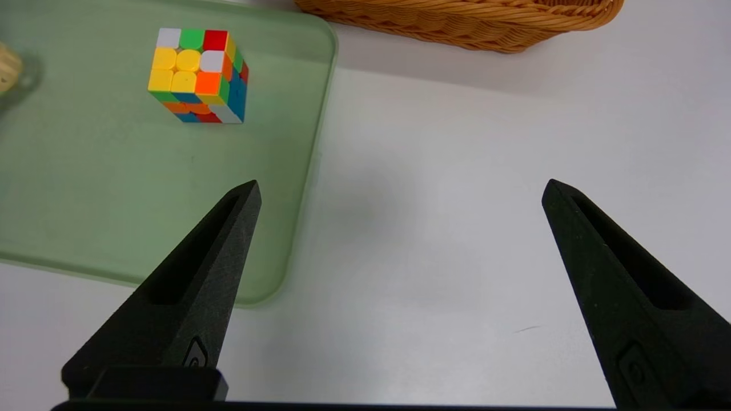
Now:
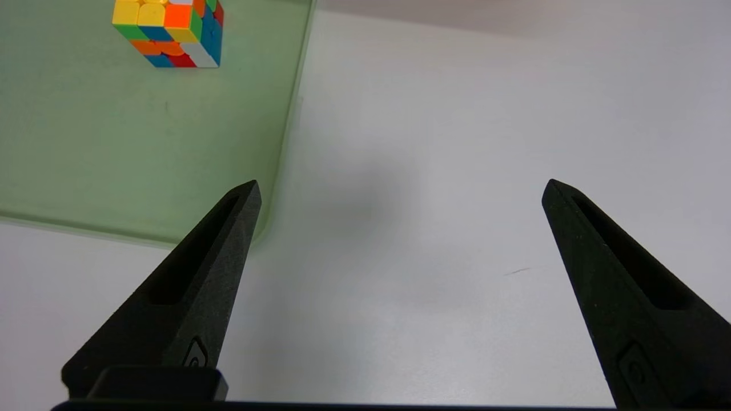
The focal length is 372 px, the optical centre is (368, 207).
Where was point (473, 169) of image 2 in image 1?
[485, 226]
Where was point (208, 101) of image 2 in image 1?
[232, 155]
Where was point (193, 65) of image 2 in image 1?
[218, 121]
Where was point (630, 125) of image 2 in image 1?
[640, 185]
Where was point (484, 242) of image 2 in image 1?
[495, 299]
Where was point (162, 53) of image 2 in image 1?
[191, 112]
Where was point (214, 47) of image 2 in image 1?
[239, 104]
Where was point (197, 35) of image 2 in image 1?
[225, 98]
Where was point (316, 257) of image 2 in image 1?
[331, 311]
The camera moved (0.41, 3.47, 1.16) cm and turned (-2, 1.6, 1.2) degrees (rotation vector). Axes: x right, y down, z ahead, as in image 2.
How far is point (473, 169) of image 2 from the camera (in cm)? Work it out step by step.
Match in image 1: (485, 226)
Lens distortion: small
Corrected for the turn = (485, 226) rotated by (2, -1.6, -1.2) degrees = (474, 211)
Disparity in y = 211 - 169 = 42 px
Pixels from centre = 211 - 207 = 4 px
Depth = (focal length × move down - pixels from centre × move ahead) / disparity = (372 × 3.47 - 4 × 1.16) / 42 = (1290.84 - 4.64) / 42 = 1286.2 / 42 = 30.6 cm
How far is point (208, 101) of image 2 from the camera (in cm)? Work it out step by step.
Match in image 1: (232, 155)
Lens distortion: small
Corrected for the turn = (232, 155) rotated by (2, -1.6, -1.2) degrees = (218, 144)
Disparity in y = 144 - 101 = 43 px
Pixels from centre = 144 - 207 = -63 px
Depth = (focal length × move down - pixels from centre × move ahead) / disparity = (372 × 3.47 - (-63) × 1.16) / 43 = (1290.84 - (-73.08)) / 43 = 1363.92 / 43 = 31.7 cm
